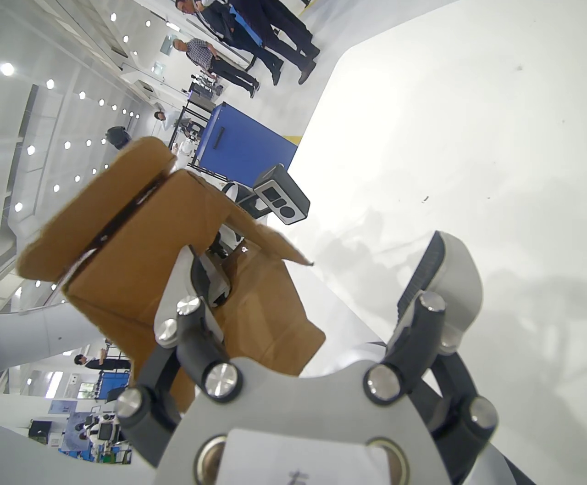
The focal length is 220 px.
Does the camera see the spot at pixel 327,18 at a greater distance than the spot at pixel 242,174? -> Yes
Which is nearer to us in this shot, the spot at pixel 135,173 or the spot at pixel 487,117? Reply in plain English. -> For the spot at pixel 135,173 versus the spot at pixel 487,117, closer to the camera is the spot at pixel 135,173.
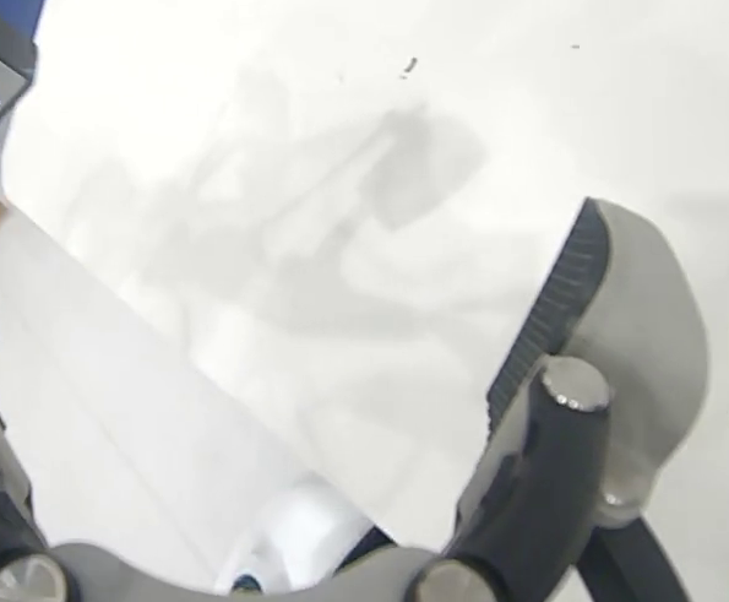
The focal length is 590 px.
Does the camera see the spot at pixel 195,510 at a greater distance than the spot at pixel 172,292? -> Yes
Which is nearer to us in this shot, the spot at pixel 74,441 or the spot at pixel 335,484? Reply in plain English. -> For the spot at pixel 74,441 versus the spot at pixel 335,484, closer to the camera is the spot at pixel 335,484.
